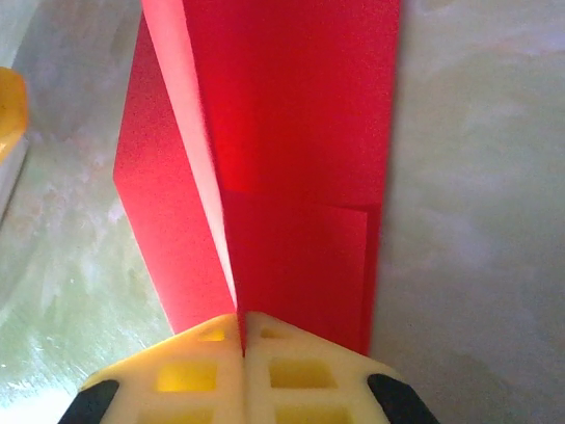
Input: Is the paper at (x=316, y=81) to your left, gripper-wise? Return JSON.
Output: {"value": false}
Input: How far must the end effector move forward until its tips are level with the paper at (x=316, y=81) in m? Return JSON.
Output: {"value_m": 0.028}
